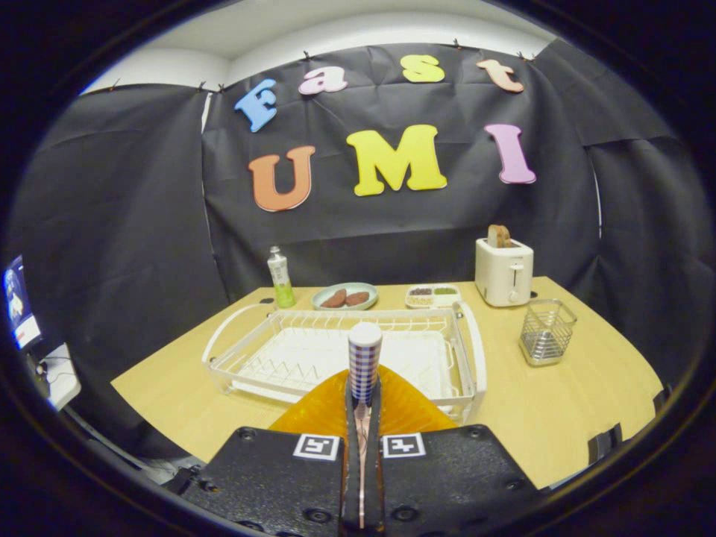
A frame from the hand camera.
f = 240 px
Could you figure out which of the small divided tray at (433, 296) and the spoon at (364, 362) is farther away?
a. the small divided tray b. the spoon

a. the small divided tray

Could you figure out which of the green bottle at (280, 277) and pixel (449, 224) is farther away?
a. pixel (449, 224) b. the green bottle at (280, 277)

a. pixel (449, 224)

Could you figure out which of the rack at (297, 350) and the orange plate at (327, 410) is farther away?
a. the orange plate b. the rack

b. the rack

Could you figure out which of pixel (283, 286) and the toaster at (504, 270) is farther away?
a. the toaster at (504, 270) b. pixel (283, 286)

b. pixel (283, 286)

Could you figure out which of pixel (374, 167) and pixel (307, 312) is farther away?
a. pixel (374, 167) b. pixel (307, 312)

a. pixel (374, 167)

